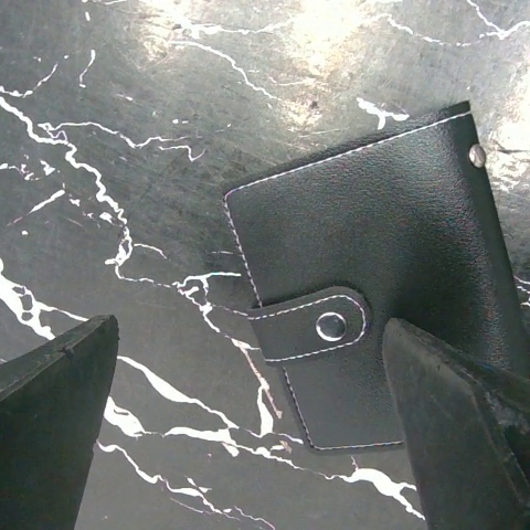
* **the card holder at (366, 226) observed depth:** 14.5 cm
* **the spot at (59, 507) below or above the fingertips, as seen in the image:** below
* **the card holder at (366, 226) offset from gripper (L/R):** 3.6 cm right
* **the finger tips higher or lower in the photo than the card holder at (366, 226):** lower
